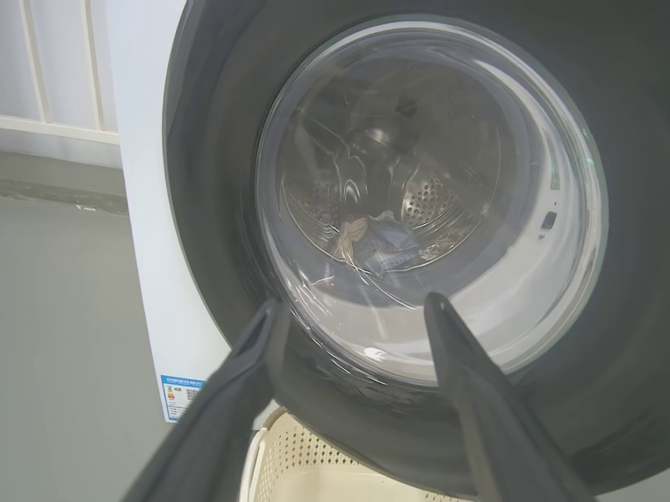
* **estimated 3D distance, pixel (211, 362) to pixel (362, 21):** 18.4 in
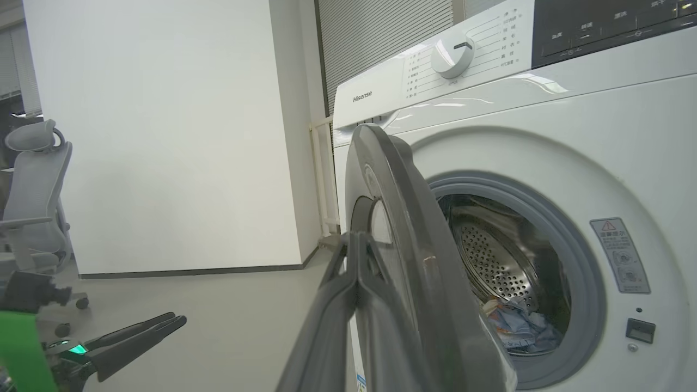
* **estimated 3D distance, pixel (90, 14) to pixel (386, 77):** 83.0 in
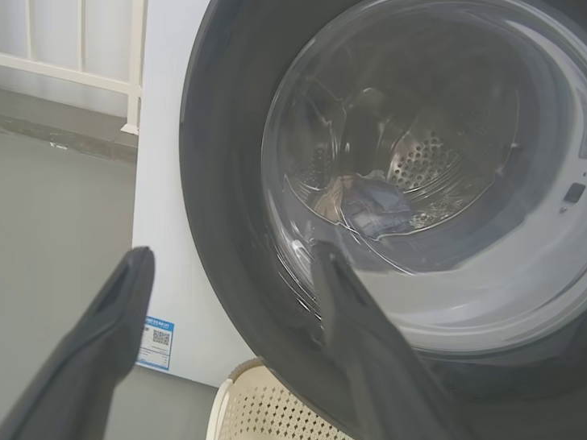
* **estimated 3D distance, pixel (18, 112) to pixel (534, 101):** 51.7 in
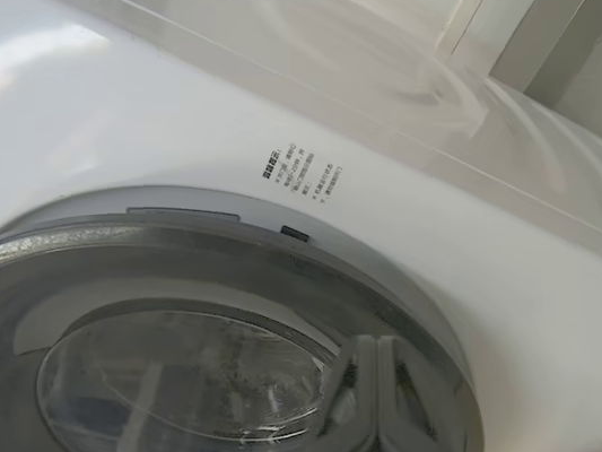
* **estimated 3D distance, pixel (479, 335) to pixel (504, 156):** 5.7 in
